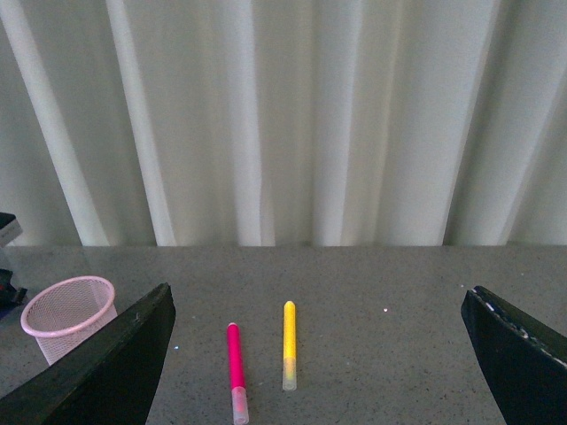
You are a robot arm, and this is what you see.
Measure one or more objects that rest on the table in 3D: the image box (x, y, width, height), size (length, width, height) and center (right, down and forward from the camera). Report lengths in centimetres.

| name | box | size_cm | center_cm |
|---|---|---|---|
| yellow marker | [283, 301, 14, 89] | [12.2, 1.5, 1.5] | [0.8, 16.3, 44.3] |

